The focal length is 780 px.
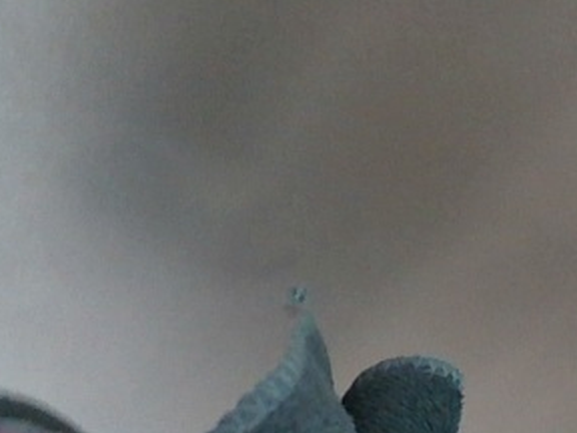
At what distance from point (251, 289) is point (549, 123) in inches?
6.32

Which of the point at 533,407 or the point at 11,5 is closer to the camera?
the point at 11,5

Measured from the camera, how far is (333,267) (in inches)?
14.77

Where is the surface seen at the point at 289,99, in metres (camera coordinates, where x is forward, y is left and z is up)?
(0.319, -0.001, 0.046)

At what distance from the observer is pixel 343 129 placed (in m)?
0.33

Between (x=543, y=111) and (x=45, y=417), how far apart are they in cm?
22.8

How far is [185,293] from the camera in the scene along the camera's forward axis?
0.39 m

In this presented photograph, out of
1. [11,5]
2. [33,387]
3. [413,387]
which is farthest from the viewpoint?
[33,387]

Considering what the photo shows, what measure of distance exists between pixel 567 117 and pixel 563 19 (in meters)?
0.04

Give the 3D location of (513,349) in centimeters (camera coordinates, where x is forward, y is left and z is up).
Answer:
(41.4, -12.5, -7.3)

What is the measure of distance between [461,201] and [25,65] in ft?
0.62

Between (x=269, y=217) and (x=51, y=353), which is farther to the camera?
(x=51, y=353)

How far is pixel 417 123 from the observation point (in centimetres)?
32.5

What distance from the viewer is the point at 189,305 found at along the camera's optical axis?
1.282 ft

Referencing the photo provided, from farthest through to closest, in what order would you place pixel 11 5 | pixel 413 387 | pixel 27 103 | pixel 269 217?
pixel 269 217 → pixel 27 103 → pixel 11 5 → pixel 413 387

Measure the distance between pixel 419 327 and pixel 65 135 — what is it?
196 millimetres

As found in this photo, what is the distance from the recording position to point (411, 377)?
0.19 meters

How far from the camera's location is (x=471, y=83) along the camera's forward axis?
0.31 meters

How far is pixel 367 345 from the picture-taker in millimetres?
409

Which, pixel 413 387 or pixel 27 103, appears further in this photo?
pixel 27 103

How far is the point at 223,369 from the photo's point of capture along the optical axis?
42.0 centimetres

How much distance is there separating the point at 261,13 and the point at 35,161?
115 mm

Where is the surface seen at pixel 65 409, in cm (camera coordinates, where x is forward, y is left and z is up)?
(43.8, 12.4, -10.8)
